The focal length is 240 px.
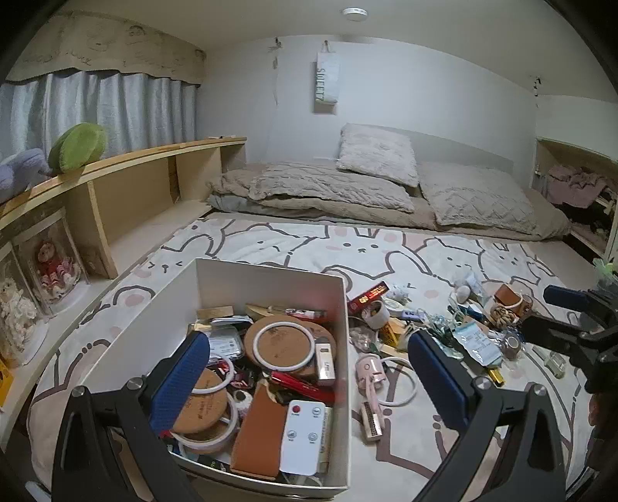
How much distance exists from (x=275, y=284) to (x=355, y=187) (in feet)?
2.193

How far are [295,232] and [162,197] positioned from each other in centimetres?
67.0

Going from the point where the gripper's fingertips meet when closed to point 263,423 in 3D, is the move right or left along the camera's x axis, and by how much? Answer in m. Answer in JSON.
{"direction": "left", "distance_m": 0.043}

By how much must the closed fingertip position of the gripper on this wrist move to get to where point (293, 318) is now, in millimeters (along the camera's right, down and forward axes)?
(-19, 46, 221)

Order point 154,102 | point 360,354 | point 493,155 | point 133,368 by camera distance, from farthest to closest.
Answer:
point 493,155 → point 154,102 → point 360,354 → point 133,368

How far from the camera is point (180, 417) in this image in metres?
0.189

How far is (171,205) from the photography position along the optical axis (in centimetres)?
98.6

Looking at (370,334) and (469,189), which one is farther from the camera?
(469,189)

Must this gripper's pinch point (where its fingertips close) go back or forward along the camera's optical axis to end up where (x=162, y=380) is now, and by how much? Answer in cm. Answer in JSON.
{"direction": "back", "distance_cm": 6.2}

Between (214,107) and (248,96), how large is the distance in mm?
225

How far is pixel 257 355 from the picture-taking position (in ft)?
0.940

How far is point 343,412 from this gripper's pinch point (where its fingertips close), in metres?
0.124

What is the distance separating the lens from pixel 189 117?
1044 millimetres

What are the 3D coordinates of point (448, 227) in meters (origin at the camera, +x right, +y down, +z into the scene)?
(0.598, -0.158, 0.862)

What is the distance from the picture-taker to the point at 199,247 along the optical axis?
2.163 ft

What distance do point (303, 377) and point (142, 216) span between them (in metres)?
0.911

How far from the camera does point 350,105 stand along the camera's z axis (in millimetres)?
1049

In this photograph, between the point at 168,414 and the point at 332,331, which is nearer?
the point at 168,414

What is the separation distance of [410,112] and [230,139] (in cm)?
97.2

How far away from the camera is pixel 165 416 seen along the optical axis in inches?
2.47

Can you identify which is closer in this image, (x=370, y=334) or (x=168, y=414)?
(x=168, y=414)

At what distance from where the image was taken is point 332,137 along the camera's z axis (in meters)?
1.155

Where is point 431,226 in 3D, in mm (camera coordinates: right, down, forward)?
(512, -159, 871)

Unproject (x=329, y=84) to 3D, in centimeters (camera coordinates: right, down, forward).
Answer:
(11.4, -89.5, 92.2)

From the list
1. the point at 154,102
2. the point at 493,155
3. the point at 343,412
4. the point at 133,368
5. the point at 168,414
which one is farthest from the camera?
the point at 493,155

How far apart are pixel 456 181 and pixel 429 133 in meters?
0.374

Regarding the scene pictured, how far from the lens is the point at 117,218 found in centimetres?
65.6
